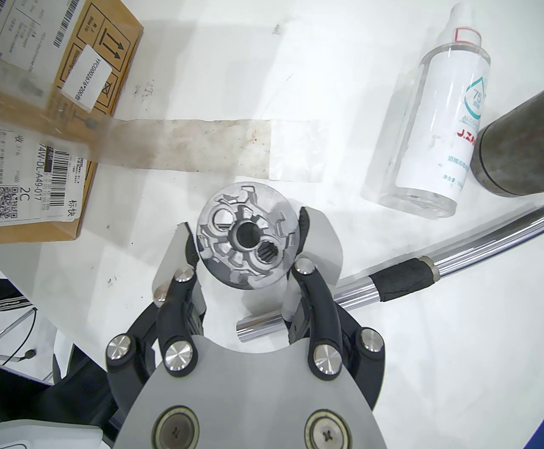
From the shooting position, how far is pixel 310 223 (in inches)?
4.23

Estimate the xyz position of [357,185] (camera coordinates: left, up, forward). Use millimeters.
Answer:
(-71, 25, 146)

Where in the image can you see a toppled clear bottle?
[434, 127]

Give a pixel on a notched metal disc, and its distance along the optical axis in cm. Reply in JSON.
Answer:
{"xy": [245, 234], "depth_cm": 10.9}

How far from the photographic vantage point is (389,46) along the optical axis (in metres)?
0.14

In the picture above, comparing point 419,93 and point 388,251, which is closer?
point 419,93

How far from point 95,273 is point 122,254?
39mm

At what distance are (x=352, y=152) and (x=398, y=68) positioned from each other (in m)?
0.07

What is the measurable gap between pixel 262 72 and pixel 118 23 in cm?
14.1

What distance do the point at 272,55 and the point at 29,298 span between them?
0.37 meters

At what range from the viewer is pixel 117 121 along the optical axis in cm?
20.1

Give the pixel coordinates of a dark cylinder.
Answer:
(512, 147)

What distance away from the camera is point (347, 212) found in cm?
14.7

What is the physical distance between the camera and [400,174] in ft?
0.36

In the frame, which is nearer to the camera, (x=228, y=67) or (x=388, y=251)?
(x=388, y=251)

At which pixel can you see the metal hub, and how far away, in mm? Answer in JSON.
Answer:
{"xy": [239, 213], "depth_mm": 109}

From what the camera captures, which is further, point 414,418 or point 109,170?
point 109,170

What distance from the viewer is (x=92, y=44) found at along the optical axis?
0.16 meters

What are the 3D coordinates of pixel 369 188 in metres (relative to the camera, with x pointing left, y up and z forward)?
(-0.079, 0.023, 0.144)

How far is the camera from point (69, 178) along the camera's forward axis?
0.603ft

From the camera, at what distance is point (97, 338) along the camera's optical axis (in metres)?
0.20

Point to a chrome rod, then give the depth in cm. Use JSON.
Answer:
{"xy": [468, 251], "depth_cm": 11.8}
